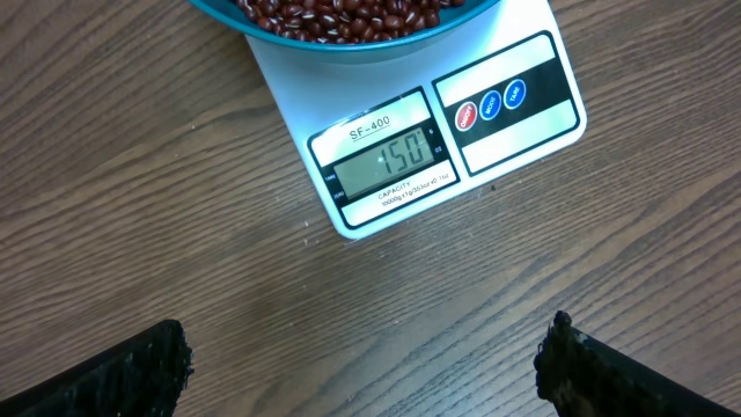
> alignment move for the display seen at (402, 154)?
0.017 metres to the right, 0.009 metres up
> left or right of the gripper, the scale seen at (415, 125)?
Right
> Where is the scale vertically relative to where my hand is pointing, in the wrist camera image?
0.023 metres up
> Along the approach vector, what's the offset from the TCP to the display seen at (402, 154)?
0.127 metres
